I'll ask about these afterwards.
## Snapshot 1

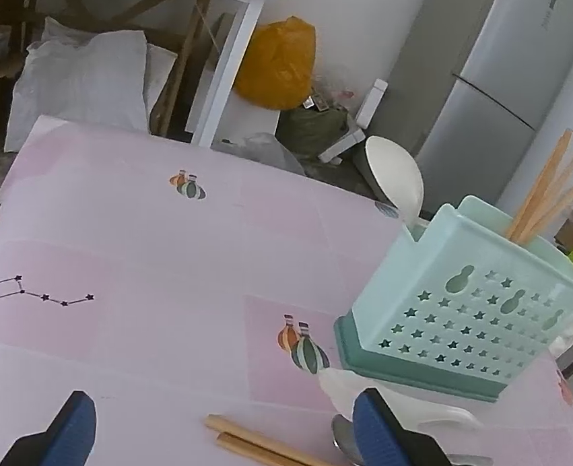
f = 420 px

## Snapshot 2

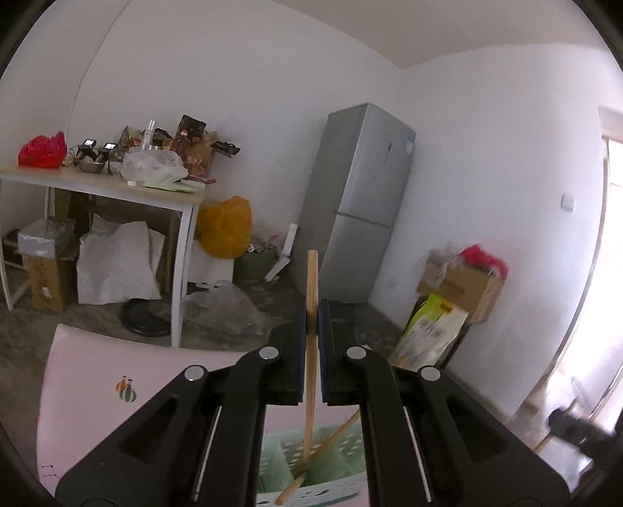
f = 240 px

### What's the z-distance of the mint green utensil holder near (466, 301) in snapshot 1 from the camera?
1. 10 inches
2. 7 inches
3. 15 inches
1. 10 inches

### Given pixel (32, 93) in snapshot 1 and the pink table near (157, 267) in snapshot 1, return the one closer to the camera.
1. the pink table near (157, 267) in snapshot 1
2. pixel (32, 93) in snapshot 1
1. the pink table near (157, 267) in snapshot 1

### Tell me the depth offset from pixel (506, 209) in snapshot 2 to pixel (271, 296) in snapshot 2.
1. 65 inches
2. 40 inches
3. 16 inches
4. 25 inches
4. 25 inches

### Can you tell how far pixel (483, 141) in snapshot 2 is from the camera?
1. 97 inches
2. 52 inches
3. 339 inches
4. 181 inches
2. 52 inches

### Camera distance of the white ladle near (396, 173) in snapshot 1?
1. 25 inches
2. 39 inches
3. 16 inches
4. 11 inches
4. 11 inches

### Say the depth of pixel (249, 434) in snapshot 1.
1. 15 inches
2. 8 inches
2. 8 inches

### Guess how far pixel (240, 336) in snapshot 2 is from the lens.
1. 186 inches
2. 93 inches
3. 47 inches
3. 47 inches

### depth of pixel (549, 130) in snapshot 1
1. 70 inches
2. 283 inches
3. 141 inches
1. 70 inches

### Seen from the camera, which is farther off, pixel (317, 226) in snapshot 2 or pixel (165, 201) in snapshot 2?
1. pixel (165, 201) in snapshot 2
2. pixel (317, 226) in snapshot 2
2. pixel (317, 226) in snapshot 2

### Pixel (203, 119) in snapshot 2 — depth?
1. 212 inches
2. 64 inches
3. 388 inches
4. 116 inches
2. 64 inches

